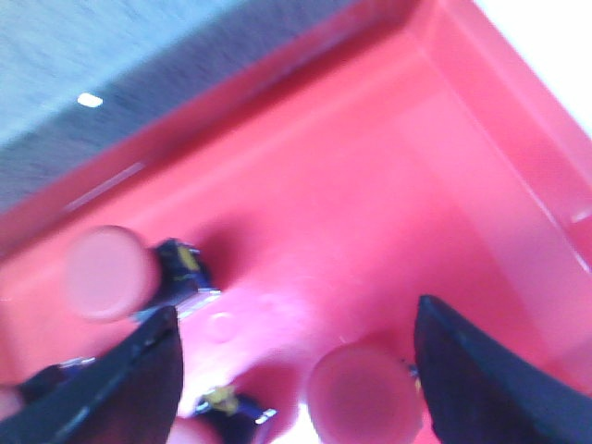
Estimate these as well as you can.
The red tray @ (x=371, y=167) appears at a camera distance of 9.5 in.
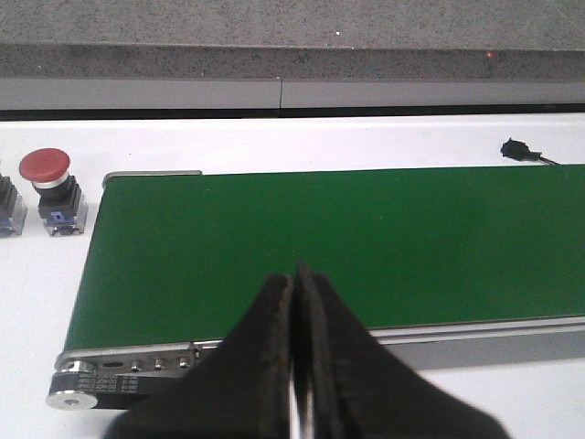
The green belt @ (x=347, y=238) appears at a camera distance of 13.7 in.
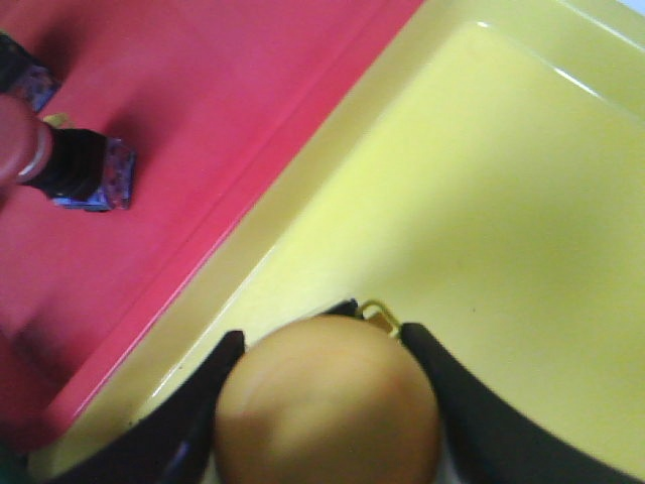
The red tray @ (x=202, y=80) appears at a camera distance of 10.5 in.
